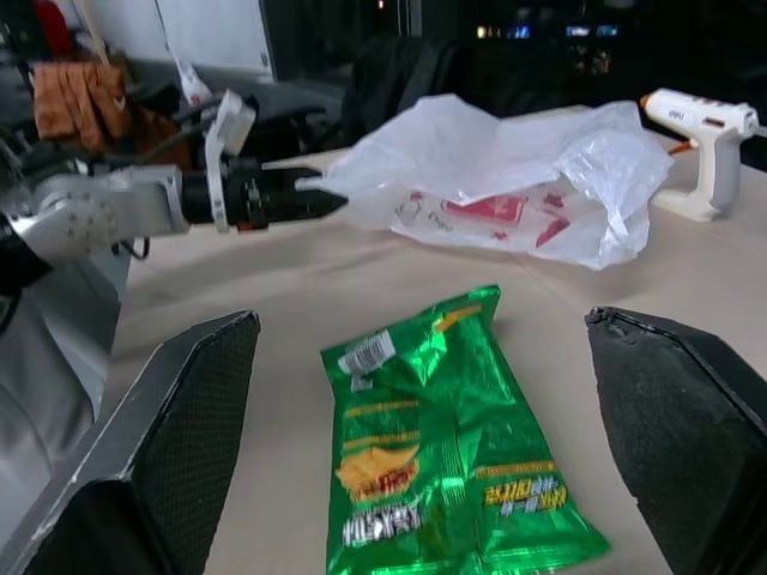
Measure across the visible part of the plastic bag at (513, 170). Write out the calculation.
Physical size ≈ 28.0 cm
Edges: (355, 146), (653, 192)
Size in the image = √((653 - 355)² + (192 - 146)²) = 302 px
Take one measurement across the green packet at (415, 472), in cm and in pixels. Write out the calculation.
Physical size ≈ 11.5 cm
Edges: (331, 507), (536, 422)
Size in the image = √((536 - 331)² + (507 - 422)²) = 222 px
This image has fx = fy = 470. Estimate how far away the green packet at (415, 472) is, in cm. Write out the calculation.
Depth = focal length · physical size / size in the image = 470 · 11.5 / 222 = 24.3 cm
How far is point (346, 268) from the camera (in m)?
0.46
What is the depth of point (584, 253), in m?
0.37
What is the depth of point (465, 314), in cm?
30.2
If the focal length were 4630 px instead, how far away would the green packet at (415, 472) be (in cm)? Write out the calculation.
Depth = focal length · physical size / size in the image = 4630 · 11.5 / 222 = 239.8 cm
